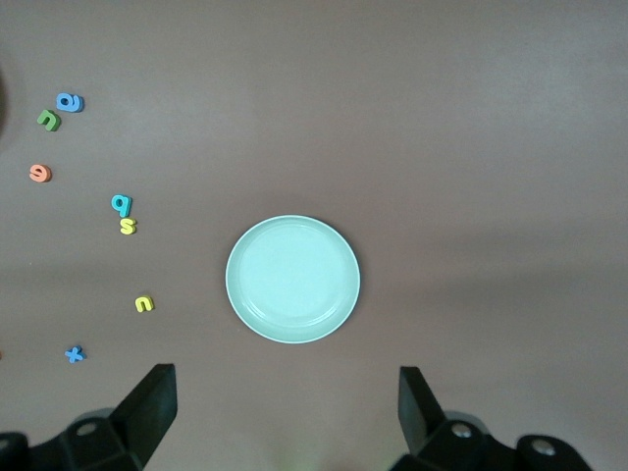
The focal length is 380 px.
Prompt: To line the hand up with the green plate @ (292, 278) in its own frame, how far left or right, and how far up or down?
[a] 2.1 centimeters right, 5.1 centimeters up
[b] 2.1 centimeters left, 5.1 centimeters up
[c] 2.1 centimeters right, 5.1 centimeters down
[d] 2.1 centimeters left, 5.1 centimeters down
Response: d

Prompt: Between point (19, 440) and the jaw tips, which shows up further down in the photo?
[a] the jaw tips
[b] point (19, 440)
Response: b

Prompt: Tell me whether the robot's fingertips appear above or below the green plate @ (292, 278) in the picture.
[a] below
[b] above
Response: a

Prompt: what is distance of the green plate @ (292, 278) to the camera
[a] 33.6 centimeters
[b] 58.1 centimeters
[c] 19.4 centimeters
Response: b

